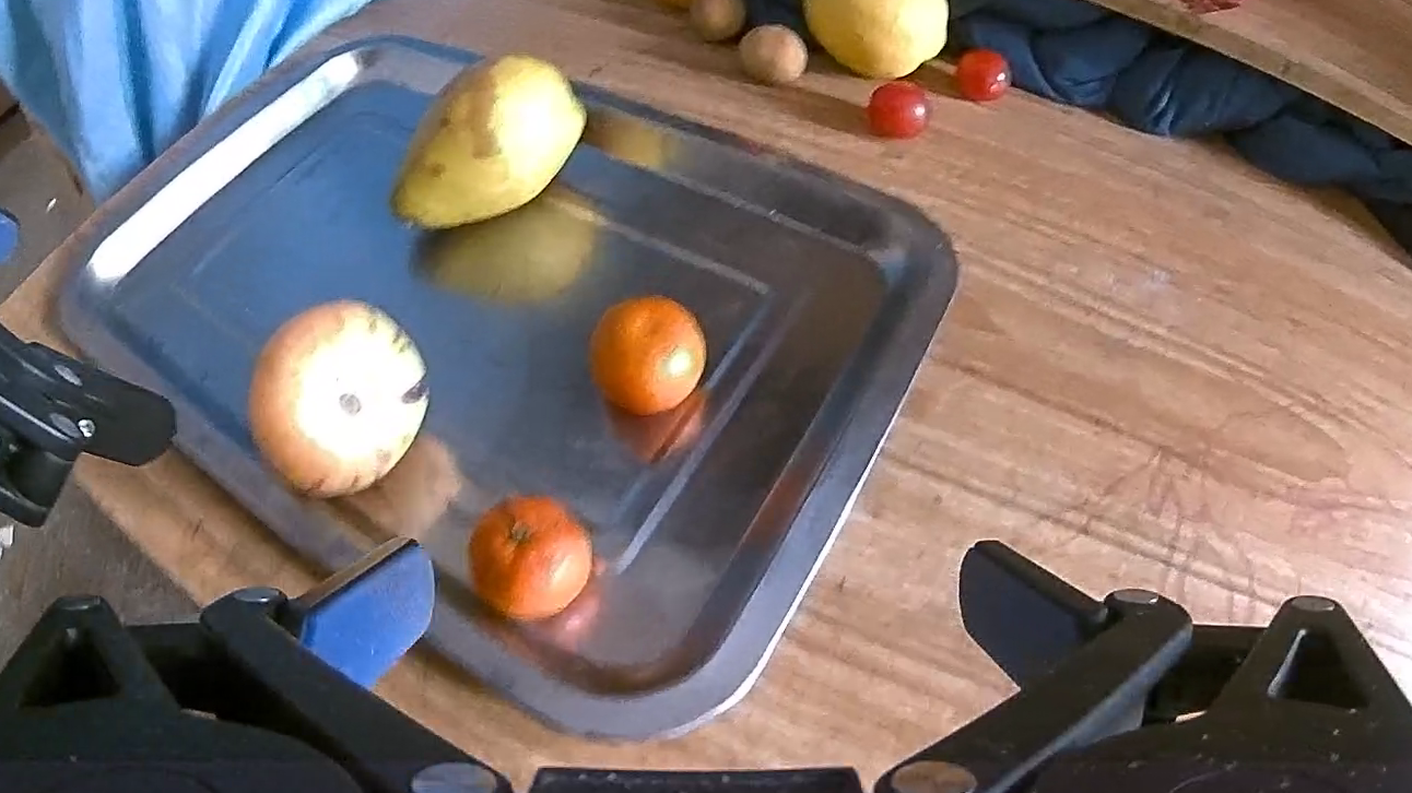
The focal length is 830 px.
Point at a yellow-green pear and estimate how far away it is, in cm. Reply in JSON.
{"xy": [493, 143], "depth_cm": 25.3}
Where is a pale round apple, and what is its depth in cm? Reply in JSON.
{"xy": [340, 398], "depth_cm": 19.4}
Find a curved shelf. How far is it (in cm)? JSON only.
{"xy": [1343, 4], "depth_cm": 29.1}
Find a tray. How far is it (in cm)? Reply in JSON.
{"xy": [862, 299], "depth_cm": 25.9}
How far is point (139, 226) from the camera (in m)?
0.27
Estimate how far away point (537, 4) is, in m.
0.39
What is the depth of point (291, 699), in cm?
6.4
